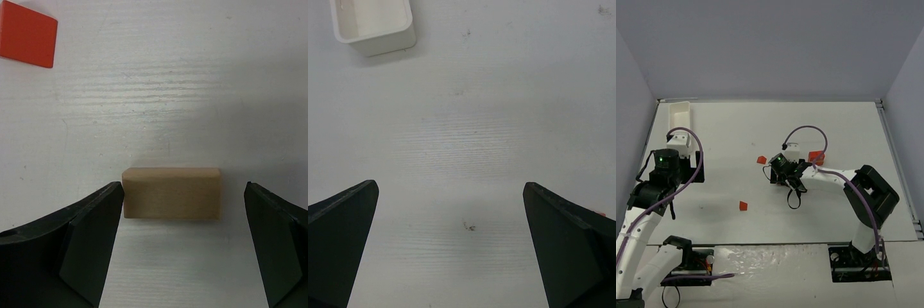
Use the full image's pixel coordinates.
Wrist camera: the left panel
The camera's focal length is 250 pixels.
Input: What is the separation between the fingertips and the red blocks at (26,33), in centimeters? Roughly is fine.
Output: 13 centimetres
